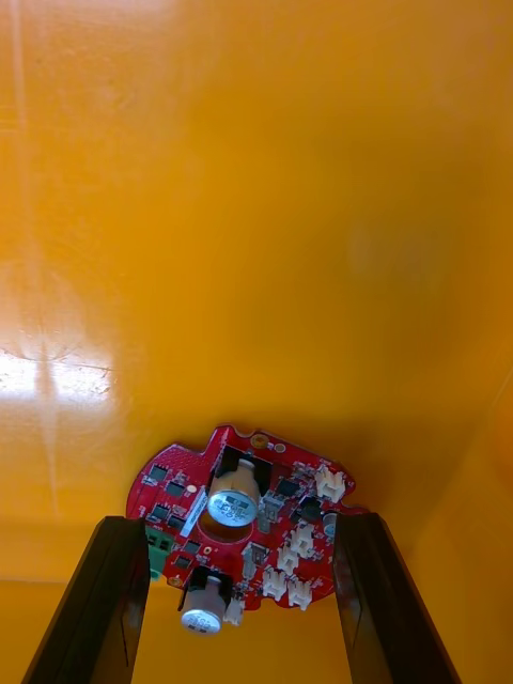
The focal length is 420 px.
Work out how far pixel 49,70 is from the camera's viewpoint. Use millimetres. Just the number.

93

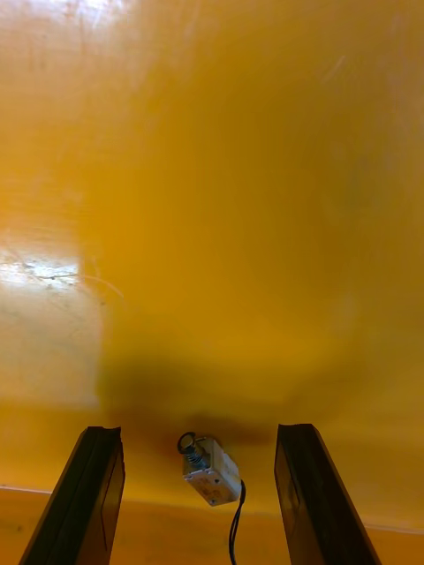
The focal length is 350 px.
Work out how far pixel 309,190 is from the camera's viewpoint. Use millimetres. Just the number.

67

